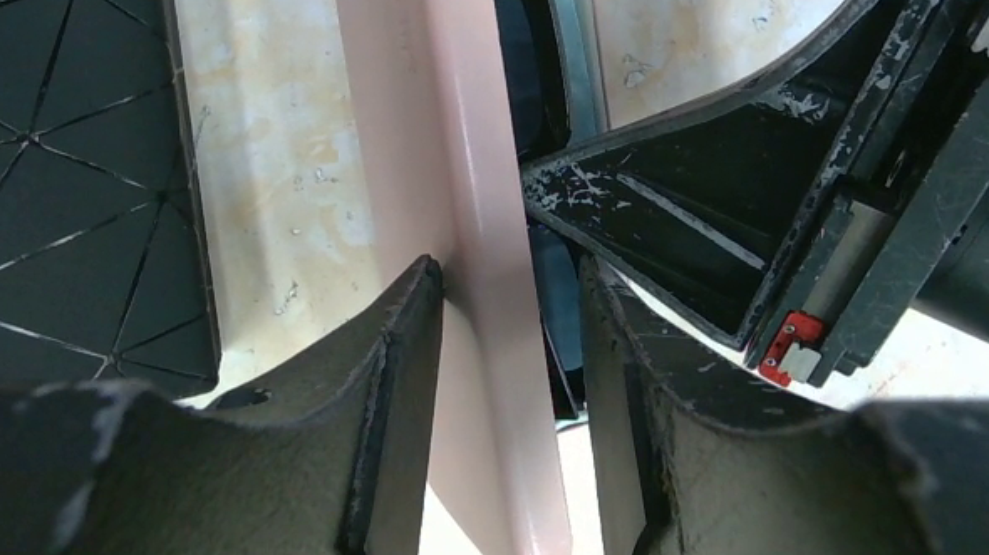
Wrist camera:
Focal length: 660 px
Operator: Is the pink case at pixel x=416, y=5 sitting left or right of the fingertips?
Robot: Left
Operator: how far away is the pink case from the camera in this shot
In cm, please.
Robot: Roughly 13.1 centimeters
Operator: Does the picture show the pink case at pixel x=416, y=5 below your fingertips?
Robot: No
